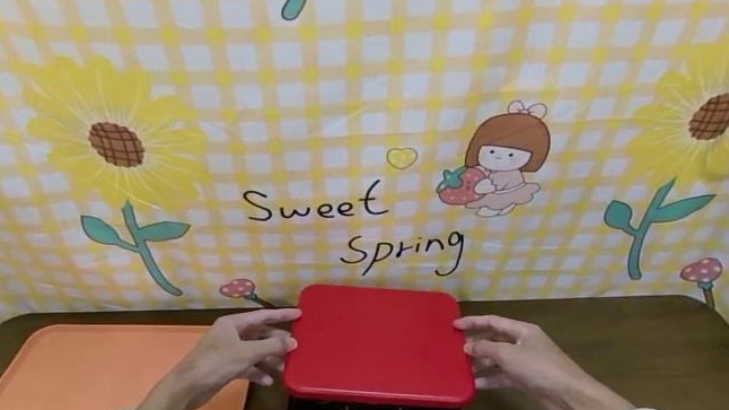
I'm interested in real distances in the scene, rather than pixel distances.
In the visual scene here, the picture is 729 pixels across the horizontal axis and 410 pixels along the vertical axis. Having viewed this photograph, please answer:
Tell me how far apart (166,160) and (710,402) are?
66.8 cm

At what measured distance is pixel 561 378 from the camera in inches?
18.16

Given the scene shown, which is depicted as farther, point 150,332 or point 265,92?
point 150,332

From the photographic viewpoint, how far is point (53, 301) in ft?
2.45

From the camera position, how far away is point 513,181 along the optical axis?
0.64m

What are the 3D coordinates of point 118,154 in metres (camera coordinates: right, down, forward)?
(-0.255, -0.058, 0.571)

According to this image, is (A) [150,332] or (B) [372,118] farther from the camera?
(A) [150,332]

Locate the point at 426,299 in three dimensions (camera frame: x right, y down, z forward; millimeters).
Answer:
(71, 121, 628)

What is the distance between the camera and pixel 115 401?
0.56 meters

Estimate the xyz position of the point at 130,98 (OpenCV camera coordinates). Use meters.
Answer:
(-0.220, -0.110, 0.524)

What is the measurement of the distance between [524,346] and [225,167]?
1.170 feet

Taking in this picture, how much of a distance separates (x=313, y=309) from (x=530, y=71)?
34.7 cm

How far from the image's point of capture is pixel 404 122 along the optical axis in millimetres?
568

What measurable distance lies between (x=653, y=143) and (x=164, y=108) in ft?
1.69

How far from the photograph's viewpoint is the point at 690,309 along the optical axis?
0.78 metres

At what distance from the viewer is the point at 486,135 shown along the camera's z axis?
609mm

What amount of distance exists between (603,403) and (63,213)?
596 millimetres

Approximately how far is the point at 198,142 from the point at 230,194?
7.5 cm

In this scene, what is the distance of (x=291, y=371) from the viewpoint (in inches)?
19.91

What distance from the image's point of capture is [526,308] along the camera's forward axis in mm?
919
